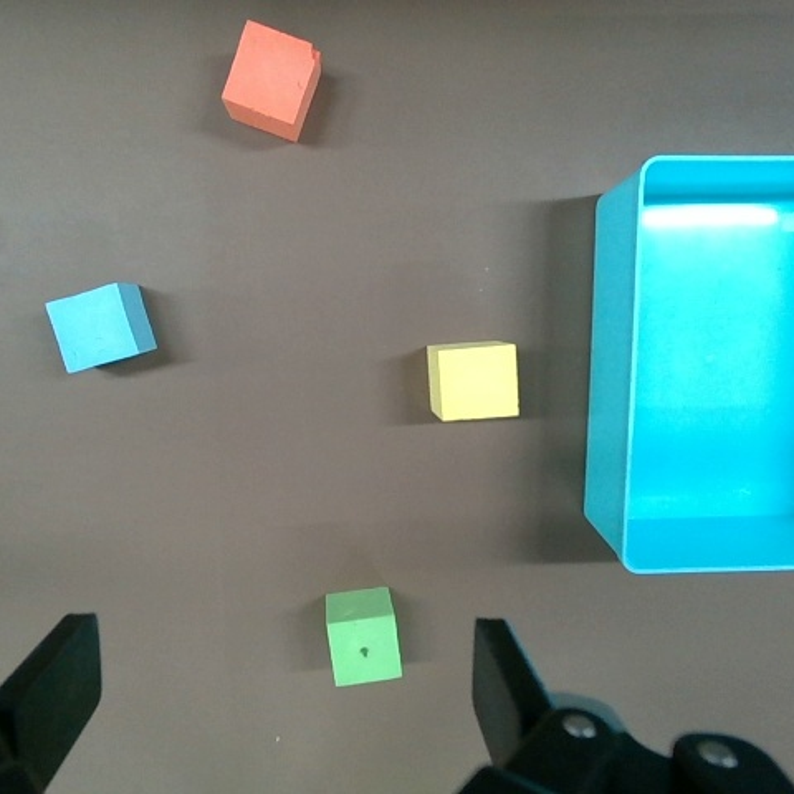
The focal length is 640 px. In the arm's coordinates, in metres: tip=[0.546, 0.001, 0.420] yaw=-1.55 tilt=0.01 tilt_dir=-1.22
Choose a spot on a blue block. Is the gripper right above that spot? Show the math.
Blue block: pixel (101, 326)
Where the gripper would land: (314, 412)
Error right in the image ≈ -0.168 m
Error up in the image ≈ 0.081 m
Image right, in the arm's axes = (cos(yaw), sin(yaw)) = (cos(-1.55), sin(-1.55)) = (0.021, -1.000)
Image up, in the arm's axes = (-sin(yaw), cos(yaw)) = (1.000, 0.021)
Move = error right × image right + error up × image up = -0.168 × (0.021, -1.000) + 0.081 × (1.000, 0.021) = (0.077, 0.170) m
Goal = tip + move = (0.546, 0.001) + (0.077, 0.170) = (0.623, 0.171) m
Distance to move = √(0.077² + 0.170²) = 0.187 m
Lined up (within 0.02 m)? 0.187 ≥ 0.02, so no
